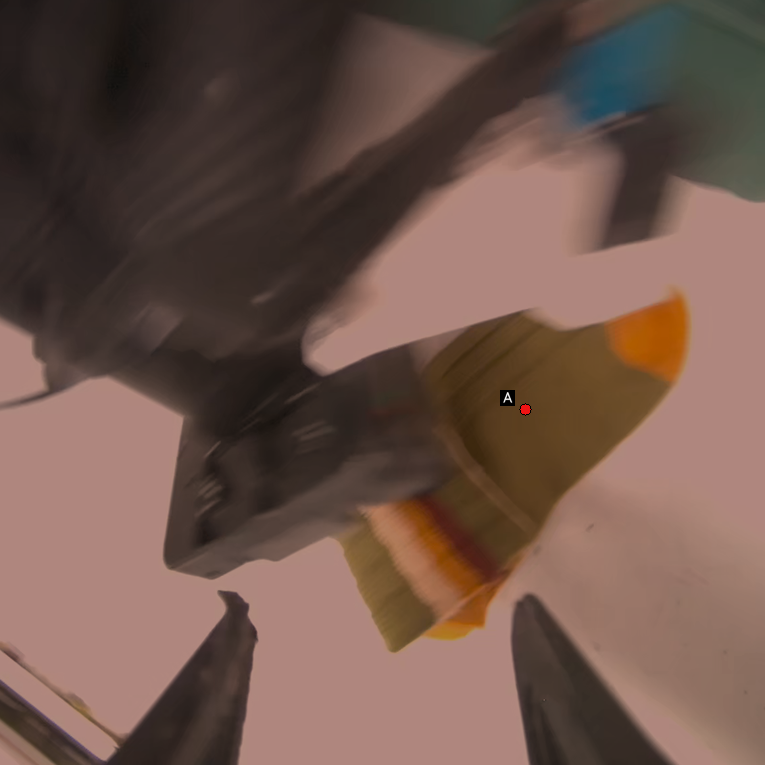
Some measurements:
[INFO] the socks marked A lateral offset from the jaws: 6.8cm to the right
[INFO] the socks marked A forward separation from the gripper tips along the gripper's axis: 11.9cm
